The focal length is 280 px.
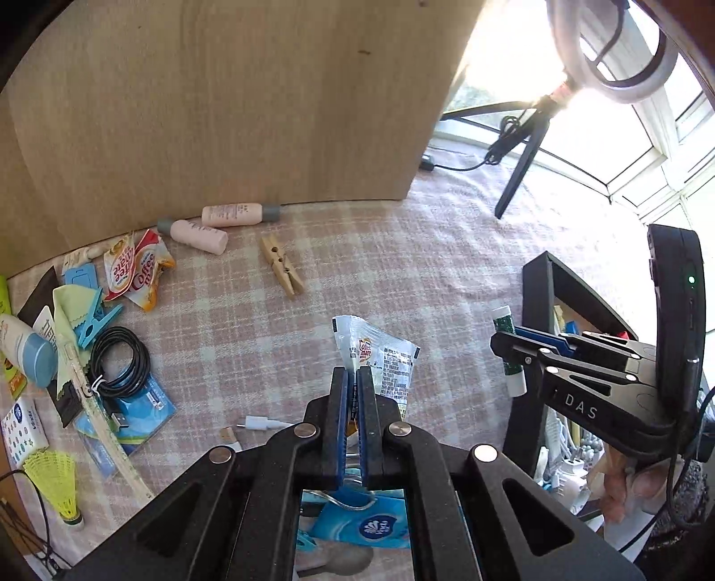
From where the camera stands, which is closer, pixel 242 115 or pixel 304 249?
pixel 242 115

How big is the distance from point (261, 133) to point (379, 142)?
0.310 feet

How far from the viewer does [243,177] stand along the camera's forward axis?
0.184m

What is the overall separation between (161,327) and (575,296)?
1.489 feet

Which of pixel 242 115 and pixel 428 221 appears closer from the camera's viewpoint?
pixel 242 115

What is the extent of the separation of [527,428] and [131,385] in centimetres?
32.0

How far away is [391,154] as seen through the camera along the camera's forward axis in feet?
0.688

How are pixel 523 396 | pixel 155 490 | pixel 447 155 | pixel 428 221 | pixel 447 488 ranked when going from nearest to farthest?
pixel 447 488
pixel 155 490
pixel 523 396
pixel 428 221
pixel 447 155

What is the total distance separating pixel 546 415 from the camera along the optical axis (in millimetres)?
182

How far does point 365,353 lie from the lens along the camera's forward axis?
0.138 meters

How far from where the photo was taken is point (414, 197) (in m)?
0.266

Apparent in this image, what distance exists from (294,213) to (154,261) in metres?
0.124

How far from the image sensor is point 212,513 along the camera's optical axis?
0.133 ft

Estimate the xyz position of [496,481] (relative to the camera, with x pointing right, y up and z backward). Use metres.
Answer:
(0.035, -0.044, -0.049)

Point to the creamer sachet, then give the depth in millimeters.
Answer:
(380, 352), 141 millimeters

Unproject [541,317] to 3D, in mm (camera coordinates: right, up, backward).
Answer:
(194, -17, -234)

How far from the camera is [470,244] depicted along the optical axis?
264 mm

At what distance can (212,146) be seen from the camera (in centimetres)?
15.1
